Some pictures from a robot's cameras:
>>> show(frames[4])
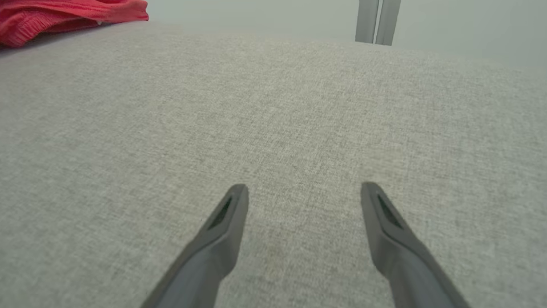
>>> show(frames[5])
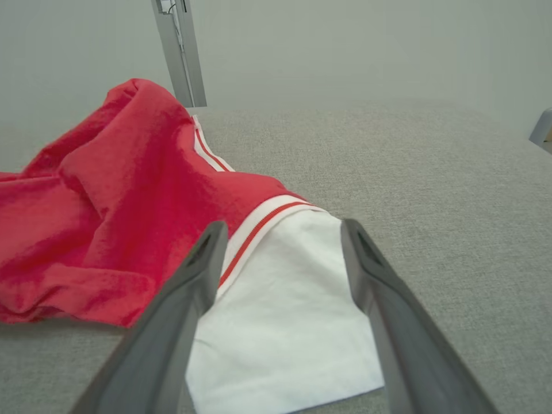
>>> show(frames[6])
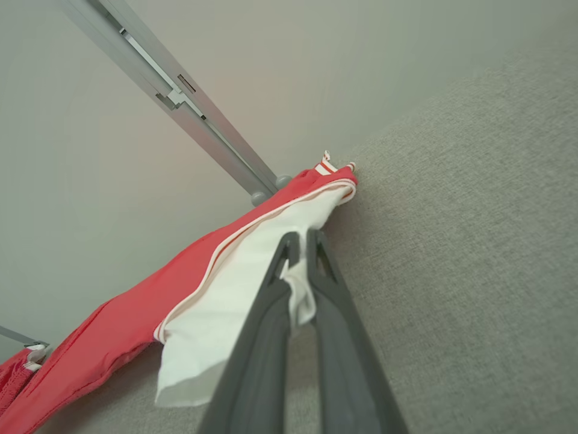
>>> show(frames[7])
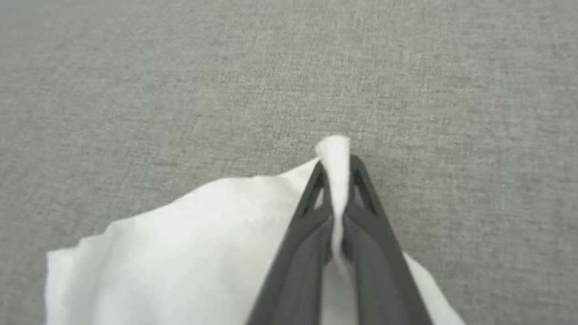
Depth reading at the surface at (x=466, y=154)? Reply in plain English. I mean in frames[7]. Approximately 11 cm.
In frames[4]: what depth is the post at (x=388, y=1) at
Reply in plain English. 52 cm or so.
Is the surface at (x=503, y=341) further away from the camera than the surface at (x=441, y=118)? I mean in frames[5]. no
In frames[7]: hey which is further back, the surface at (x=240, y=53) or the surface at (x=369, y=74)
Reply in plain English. Farther: the surface at (x=240, y=53)
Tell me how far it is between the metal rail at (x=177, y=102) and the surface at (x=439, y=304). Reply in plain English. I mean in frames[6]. ~53 cm
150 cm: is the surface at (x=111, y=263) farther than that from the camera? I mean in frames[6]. no
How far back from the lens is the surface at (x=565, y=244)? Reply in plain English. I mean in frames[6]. Close to 13 cm.
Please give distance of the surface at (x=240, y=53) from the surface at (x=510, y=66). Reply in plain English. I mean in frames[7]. About 12 cm apart.
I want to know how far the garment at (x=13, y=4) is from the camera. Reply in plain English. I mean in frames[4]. Approximately 30 cm.
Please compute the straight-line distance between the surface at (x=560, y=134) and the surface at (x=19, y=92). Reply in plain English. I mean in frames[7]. The distance is about 26 cm.
